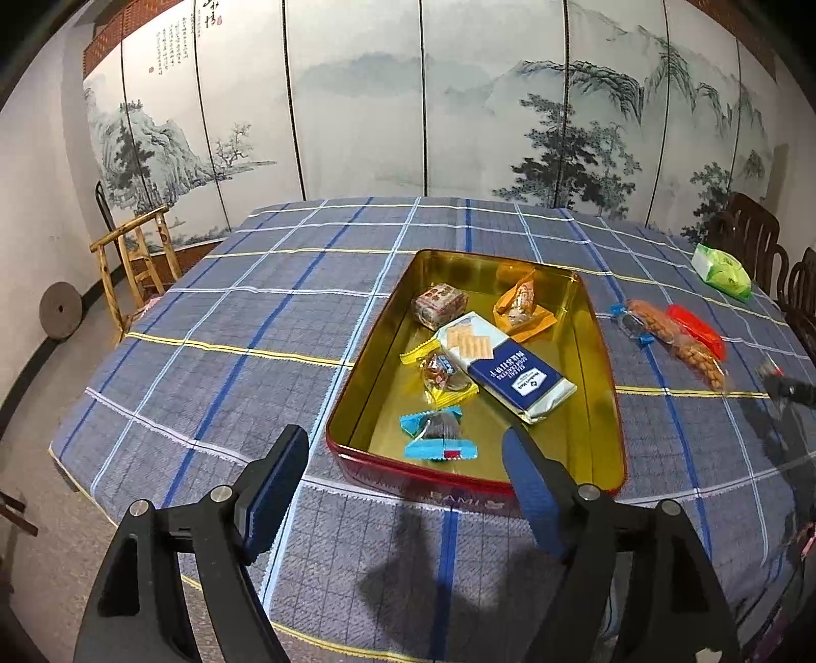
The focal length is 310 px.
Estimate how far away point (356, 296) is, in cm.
34.7
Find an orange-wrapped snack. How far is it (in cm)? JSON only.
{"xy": [520, 306], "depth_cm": 27.3}
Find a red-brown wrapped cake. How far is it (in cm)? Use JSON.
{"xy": [440, 305], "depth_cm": 28.7}
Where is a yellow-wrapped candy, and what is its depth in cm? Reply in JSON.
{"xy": [441, 373], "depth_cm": 23.2}
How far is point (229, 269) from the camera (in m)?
0.425
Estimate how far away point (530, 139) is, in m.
0.859
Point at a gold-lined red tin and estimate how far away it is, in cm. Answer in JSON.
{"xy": [602, 357], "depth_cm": 20.3}
